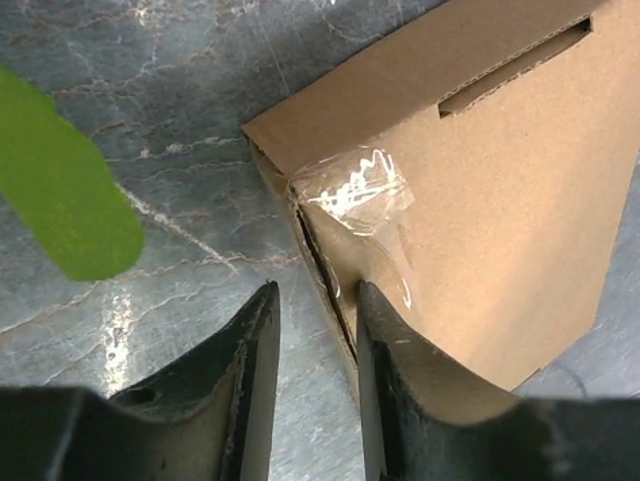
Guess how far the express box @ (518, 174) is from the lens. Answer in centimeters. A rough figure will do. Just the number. 16
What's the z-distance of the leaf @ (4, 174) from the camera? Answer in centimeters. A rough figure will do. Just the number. 11
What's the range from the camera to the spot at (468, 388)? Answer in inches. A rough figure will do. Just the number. 3
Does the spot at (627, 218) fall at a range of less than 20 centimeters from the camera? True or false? False
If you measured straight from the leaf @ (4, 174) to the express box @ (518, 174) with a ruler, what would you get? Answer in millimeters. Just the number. 134
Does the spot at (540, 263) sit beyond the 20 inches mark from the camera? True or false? False
